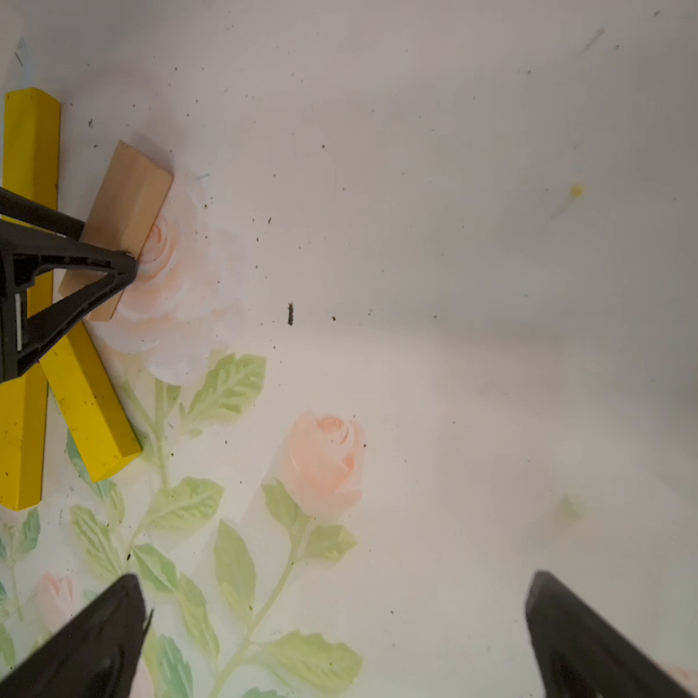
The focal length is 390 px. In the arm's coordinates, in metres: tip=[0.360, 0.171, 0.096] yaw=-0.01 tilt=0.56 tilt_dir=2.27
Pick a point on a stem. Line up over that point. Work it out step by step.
Stem: at (295, 539)
Spot straight below the gripper: (409, 474)
Offset right in the picture ≈ -0.059 m
Offset up in the picture ≈ -0.039 m
Picture right, in the arm's axes = (cos(yaw), sin(yaw)) = (cos(-0.01), sin(-0.01)) = (1.000, -0.010)
Picture up, in the arm's axes = (-sin(yaw), cos(yaw)) = (0.010, 1.000)
Move = offset right · picture right + offset up · picture up = -0.059 · (1.000, -0.010) + (-0.039) · (0.010, 1.000) = (-0.059, -0.038) m
New position = tip + move = (0.360, 0.171) + (-0.059, -0.038) = (0.301, 0.133) m
Length of the move = √((-0.059)² + (-0.038)²) = 0.070 m
Lined up to begin with (within 0.02 m)? 0.070 ≥ 0.02, so no
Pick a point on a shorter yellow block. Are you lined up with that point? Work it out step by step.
Shorter yellow block: at (85, 396)
Spot straight below the gripper: (409, 474)
Offset right in the picture ≈ -0.187 m
Offset up in the picture ≈ 0.025 m
Picture right, in the arm's axes = (cos(yaw), sin(yaw)) = (cos(-0.01), sin(-0.01)) = (1.000, -0.010)
Picture up, in the arm's axes = (-sin(yaw), cos(yaw)) = (0.010, 1.000)
Move = offset right · picture right + offset up · picture up = -0.187 · (1.000, -0.010) + 0.025 · (0.010, 1.000) = (-0.187, 0.027) m
New position = tip + move = (0.360, 0.171) + (-0.187, 0.027) = (0.173, 0.198) m
Length of the move = √((-0.187)² + 0.027²) = 0.189 m
Lined up (within 0.02 m)? 0.189 ≥ 0.02, so no
